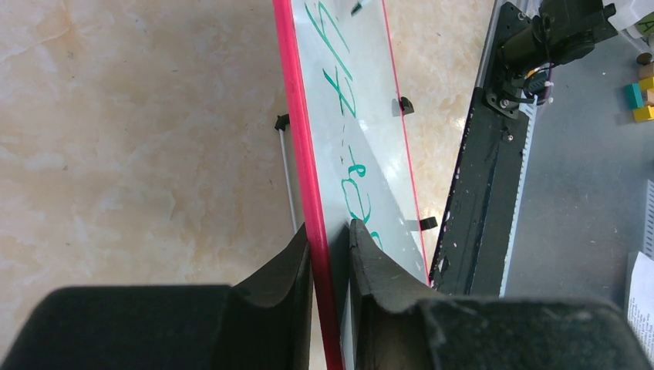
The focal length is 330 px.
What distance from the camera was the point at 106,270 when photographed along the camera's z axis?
0.924 feet

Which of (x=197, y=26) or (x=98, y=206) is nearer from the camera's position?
(x=98, y=206)

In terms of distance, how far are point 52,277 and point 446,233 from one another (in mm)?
416

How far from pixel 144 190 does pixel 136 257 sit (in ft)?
0.199

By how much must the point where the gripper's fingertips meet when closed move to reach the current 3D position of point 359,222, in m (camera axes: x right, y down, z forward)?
(0.011, -0.003, -0.005)

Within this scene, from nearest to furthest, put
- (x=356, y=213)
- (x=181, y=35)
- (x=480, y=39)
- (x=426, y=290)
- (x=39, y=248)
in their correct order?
(x=426, y=290), (x=356, y=213), (x=39, y=248), (x=181, y=35), (x=480, y=39)

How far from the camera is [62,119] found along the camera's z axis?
282 mm

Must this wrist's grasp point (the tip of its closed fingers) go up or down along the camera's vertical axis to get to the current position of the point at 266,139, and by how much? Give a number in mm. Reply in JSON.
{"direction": "up", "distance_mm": 68}

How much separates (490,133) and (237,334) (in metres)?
0.532

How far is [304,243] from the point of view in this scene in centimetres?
11.5

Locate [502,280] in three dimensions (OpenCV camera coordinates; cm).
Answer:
(24.0, 13.4, 46.6)

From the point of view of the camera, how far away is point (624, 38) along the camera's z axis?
0.701m

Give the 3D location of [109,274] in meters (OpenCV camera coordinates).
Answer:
(-0.191, 0.077, 0.282)

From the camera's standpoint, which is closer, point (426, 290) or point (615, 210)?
point (426, 290)

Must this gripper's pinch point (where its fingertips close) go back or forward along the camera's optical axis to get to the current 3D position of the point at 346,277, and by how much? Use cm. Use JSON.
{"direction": "back", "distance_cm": 2.1}

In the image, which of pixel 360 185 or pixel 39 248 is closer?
pixel 360 185

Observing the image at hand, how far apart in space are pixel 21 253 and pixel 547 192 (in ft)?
2.144

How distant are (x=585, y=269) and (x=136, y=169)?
2.193 ft

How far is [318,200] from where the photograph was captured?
0.385ft

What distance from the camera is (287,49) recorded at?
120 millimetres

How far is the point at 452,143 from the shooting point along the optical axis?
1.537 feet

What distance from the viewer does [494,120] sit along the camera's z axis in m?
0.505

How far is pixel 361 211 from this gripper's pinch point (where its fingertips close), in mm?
30

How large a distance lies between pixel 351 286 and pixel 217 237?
0.794ft

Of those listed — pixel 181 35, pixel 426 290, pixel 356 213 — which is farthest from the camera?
pixel 181 35

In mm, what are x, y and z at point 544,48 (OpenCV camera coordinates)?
(294, -189, 457)

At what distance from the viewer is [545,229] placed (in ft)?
1.709
